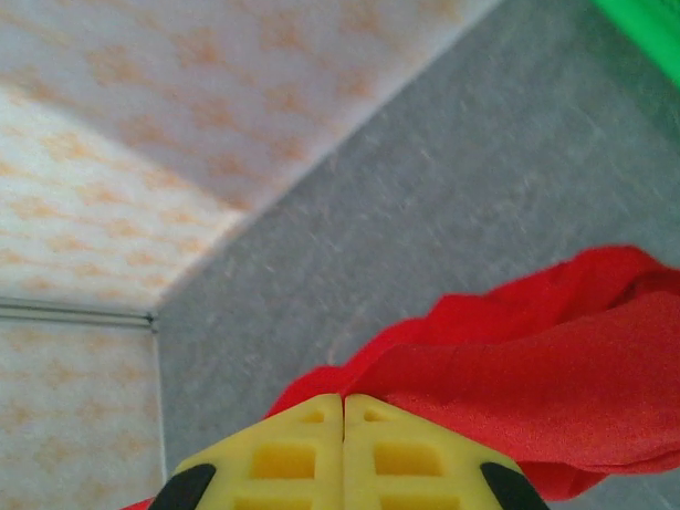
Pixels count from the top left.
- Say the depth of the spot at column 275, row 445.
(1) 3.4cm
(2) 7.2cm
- 2
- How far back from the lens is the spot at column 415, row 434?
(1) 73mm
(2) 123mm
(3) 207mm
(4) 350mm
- 1
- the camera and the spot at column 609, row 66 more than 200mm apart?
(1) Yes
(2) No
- 1
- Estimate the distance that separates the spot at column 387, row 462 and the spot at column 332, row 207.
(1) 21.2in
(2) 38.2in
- 1
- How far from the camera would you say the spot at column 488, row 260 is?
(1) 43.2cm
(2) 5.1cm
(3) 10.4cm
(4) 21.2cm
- 1
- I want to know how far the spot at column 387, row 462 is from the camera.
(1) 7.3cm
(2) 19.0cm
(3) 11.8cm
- 1
